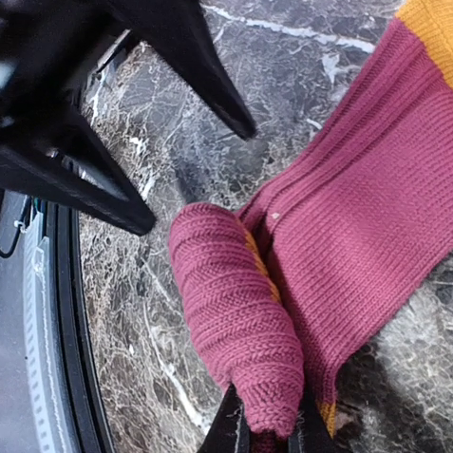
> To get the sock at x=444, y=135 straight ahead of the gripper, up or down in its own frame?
The gripper should go up.
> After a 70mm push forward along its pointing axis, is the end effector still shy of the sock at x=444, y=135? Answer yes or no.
no
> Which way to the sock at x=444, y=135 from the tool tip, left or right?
For the sock at x=444, y=135, it's right.
